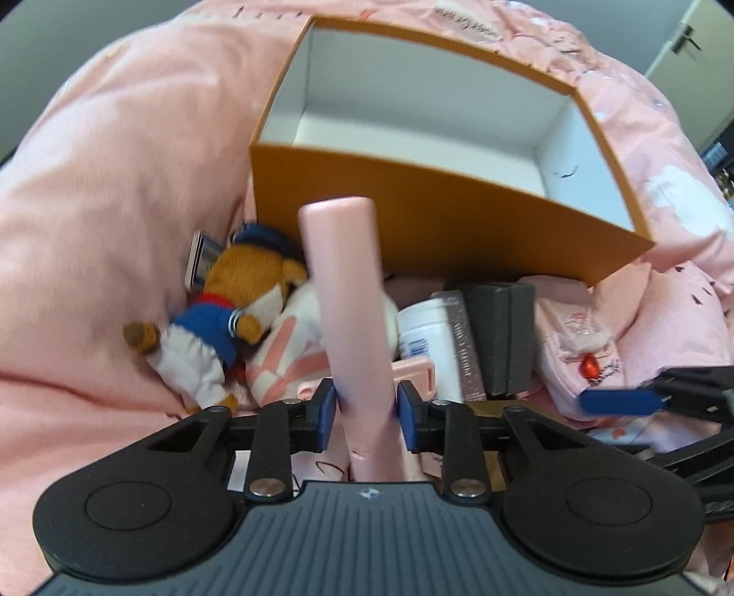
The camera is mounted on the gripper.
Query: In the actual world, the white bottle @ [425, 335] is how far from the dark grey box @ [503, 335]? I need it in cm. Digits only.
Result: 5.7
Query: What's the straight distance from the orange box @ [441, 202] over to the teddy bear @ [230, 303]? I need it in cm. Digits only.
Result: 14.5
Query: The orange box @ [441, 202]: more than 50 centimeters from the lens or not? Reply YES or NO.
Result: NO.
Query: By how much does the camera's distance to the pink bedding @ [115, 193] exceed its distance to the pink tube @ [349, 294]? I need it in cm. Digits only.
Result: 3.1
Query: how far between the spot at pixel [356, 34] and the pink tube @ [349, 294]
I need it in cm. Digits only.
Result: 31.3
